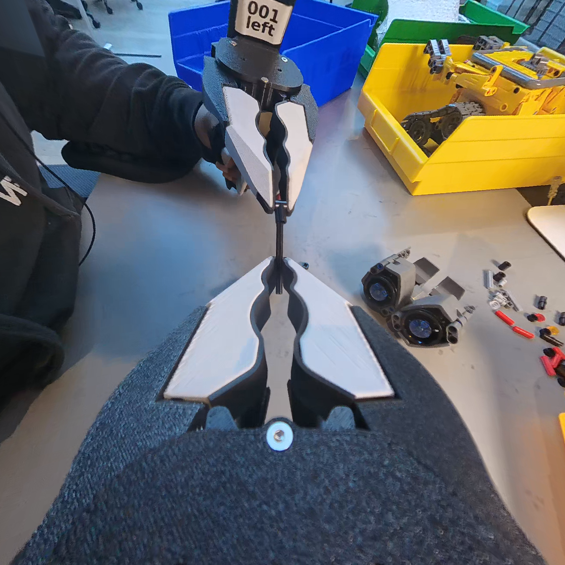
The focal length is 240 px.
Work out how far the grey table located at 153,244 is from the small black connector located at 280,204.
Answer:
About 16.9 cm
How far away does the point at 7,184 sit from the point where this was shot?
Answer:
About 17.7 cm
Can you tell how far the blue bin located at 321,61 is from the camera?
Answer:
About 35.7 cm
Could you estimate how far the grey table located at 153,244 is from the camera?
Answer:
About 25.3 cm
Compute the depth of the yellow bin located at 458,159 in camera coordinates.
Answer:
About 27.5 cm
